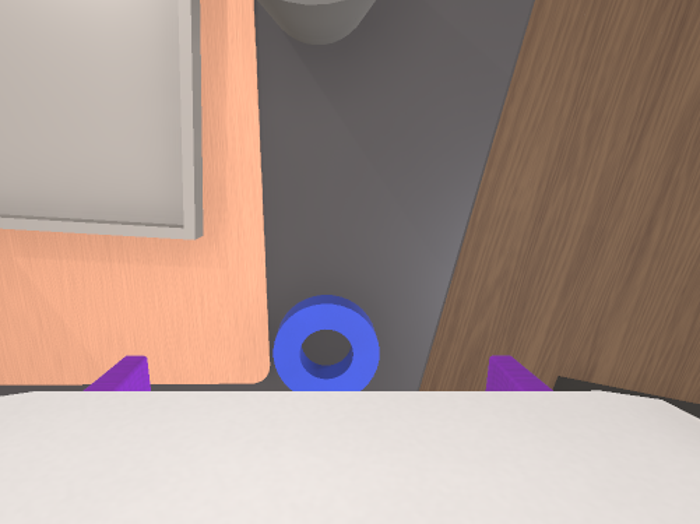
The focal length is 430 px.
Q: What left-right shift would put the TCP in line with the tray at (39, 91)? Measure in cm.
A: 15.1 cm to the left
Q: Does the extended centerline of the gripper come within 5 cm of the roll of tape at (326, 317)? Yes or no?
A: yes
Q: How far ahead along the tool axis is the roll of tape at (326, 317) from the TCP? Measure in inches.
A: 5.5 in
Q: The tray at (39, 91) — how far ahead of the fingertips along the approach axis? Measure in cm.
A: 15.7 cm
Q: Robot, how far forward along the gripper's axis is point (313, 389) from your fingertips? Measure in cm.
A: 13.9 cm
